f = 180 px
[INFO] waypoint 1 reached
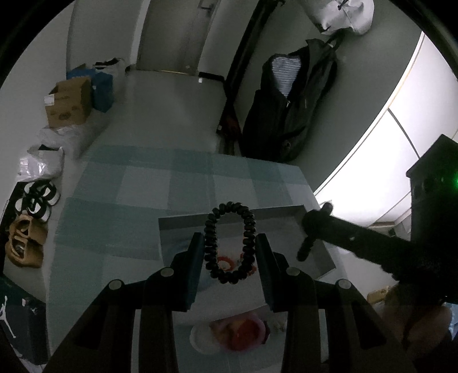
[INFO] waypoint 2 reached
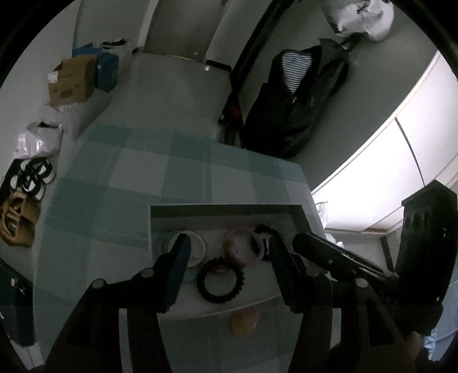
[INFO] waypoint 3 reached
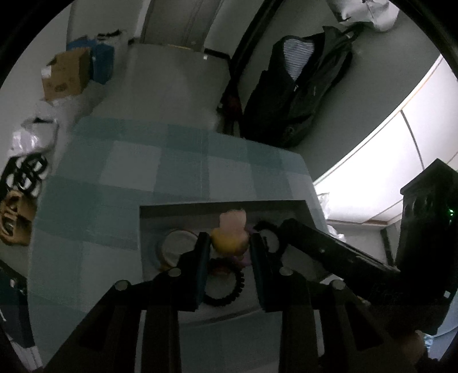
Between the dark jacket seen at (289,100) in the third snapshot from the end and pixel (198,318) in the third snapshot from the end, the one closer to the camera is pixel (198,318) in the third snapshot from the end.
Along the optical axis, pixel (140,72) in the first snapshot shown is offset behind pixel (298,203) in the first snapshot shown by 128.8 cm.
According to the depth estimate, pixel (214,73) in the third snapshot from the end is 190.6 cm from the camera.
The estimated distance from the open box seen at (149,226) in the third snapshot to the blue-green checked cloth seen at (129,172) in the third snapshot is 8.7 cm.
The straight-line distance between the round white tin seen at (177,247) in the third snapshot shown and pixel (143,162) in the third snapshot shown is 12.1 cm.
